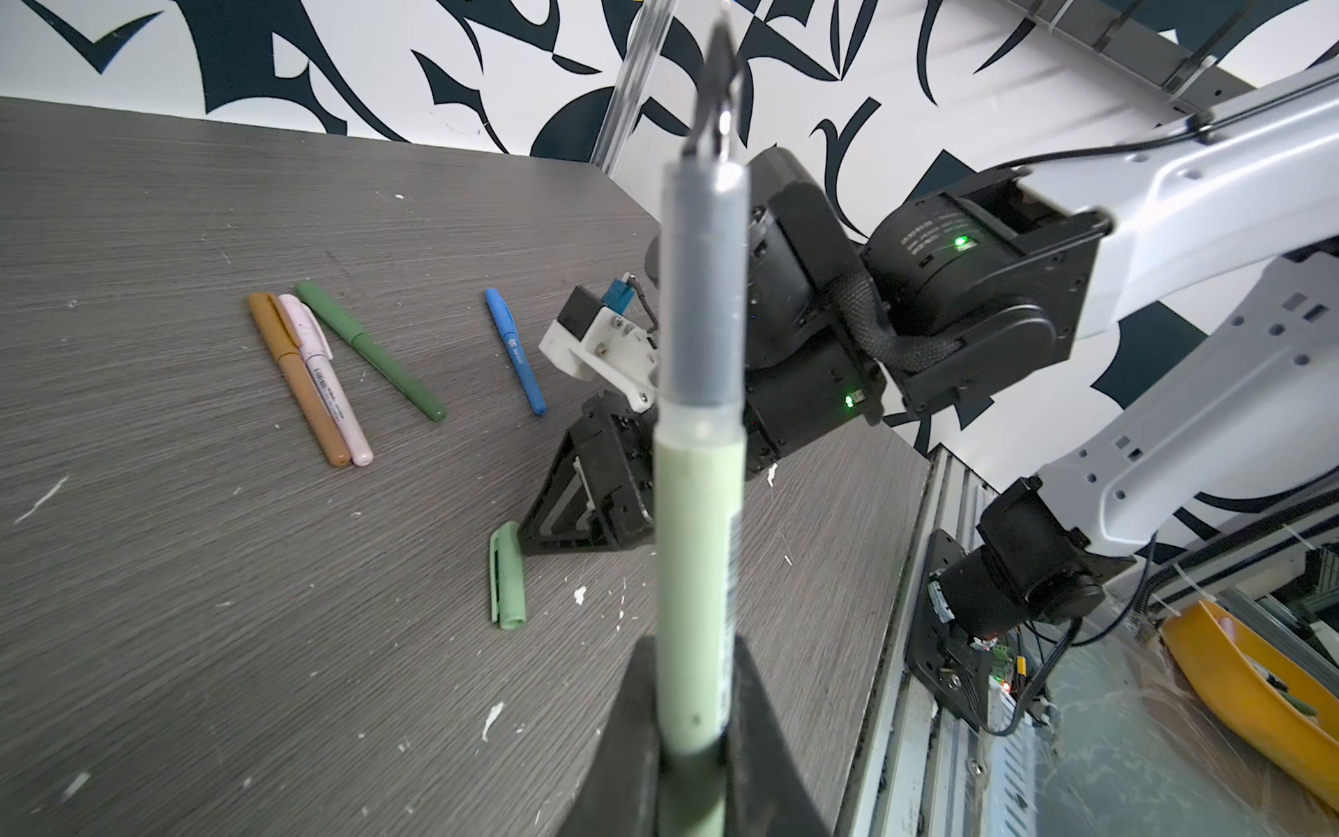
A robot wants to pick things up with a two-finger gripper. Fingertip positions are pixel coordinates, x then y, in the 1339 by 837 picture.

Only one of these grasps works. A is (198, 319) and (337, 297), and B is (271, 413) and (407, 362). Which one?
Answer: B

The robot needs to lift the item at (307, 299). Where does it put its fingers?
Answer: [[262, 396], [392, 350]]

